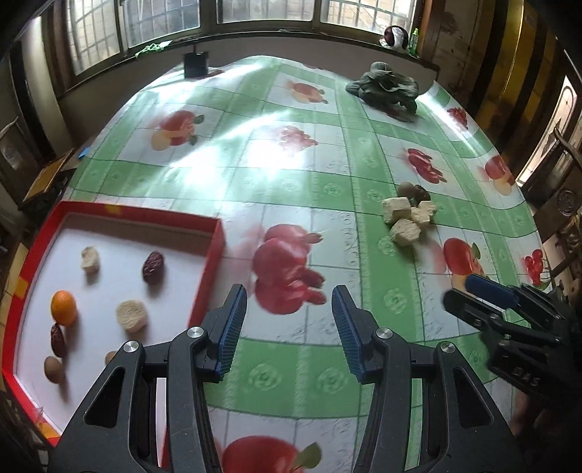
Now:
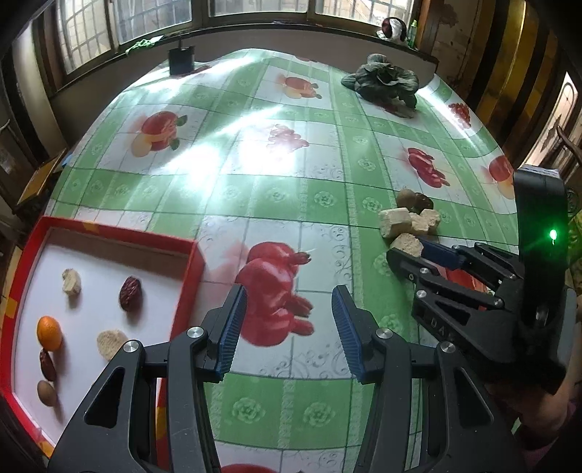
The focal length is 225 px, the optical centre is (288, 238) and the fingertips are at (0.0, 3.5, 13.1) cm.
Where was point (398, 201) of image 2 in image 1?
[399, 193]
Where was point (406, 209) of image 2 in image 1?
[406, 198]
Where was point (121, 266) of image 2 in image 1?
[143, 245]
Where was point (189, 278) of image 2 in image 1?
[212, 253]
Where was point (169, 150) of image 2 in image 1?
[188, 145]
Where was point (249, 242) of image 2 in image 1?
[266, 224]
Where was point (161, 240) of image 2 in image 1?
[186, 219]
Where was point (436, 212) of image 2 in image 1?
[433, 203]
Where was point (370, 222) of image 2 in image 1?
[374, 210]
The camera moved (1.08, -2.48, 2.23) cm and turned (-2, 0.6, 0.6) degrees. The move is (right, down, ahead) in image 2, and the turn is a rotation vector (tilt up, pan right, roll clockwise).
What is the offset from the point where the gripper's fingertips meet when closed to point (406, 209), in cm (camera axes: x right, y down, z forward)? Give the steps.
Same point in image 1: (406, 198)
Lens distortion: too large to triangulate
Depth ≈ 19.8 cm
Right of the camera ≈ 11.6 cm
Down from the camera ≈ -2.8 cm
Offset = (right, down, depth) - fingertips = (11.6, -2.8, 19.8) - (0.0, 3.5, 13.1) = (11.6, -6.3, 6.7) cm
Would the fingertips close on that exact spot? no
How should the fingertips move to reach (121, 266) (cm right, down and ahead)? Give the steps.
Same point in image 1: (143, 245)
Lens distortion: too large to triangulate
Depth ≈ 16.8 cm
Right of the camera ≈ -15.7 cm
Down from the camera ≈ 2.7 cm
Offset = (right, down, depth) - fingertips = (-15.7, 2.7, 16.8) - (0.0, 3.5, 13.1) = (-15.7, -0.8, 3.7) cm
Would the fingertips close on that exact spot? no
